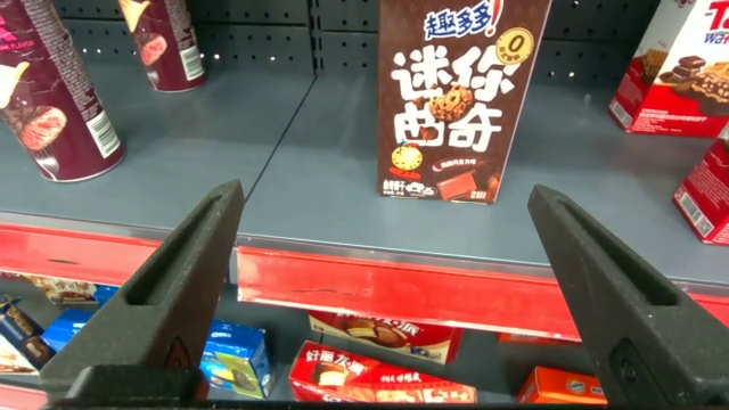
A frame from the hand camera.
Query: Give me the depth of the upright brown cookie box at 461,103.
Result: 22.2 cm
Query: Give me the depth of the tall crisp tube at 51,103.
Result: 26.4 cm
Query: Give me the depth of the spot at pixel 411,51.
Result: 20.6 cm
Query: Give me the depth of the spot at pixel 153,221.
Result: 26.7 cm
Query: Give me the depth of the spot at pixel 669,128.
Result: 33.5 cm
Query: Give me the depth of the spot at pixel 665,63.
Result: 30.1 cm
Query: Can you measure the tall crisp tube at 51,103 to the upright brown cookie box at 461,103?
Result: 28.1 cm
